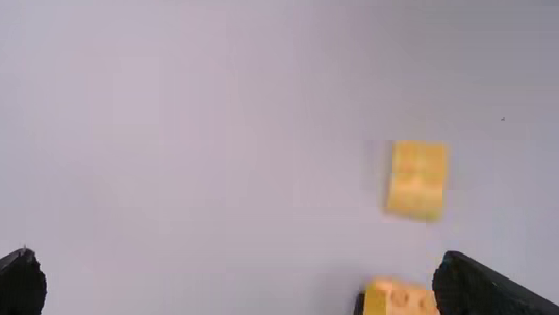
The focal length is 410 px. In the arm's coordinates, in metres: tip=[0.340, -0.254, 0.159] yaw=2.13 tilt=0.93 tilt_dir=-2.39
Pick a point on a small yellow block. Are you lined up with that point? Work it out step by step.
Small yellow block: at (418, 162)
Spot straight below the gripper: (307, 304)
Error right in the image ≈ 0.079 m
Error up in the image ≈ 0.083 m
Image right, in the arm's axes = (cos(yaw), sin(yaw)) = (cos(2.13), sin(2.13)) = (-0.531, 0.848)
Image up, in the arm's axes = (-sin(yaw), cos(yaw)) = (-0.848, -0.531)
Move = error right × image right + error up × image up = 0.079 × (-0.531, 0.848) + 0.083 × (-0.848, -0.531) = (-0.112, 0.023) m
Target = tip + move = (0.340, -0.254) + (-0.112, 0.023) = (0.228, -0.231) m
Distance to move = √((-0.112)² + 0.023²) = 0.114 m
Lined up (within 0.02 m)? 0.114 ≥ 0.02, so no
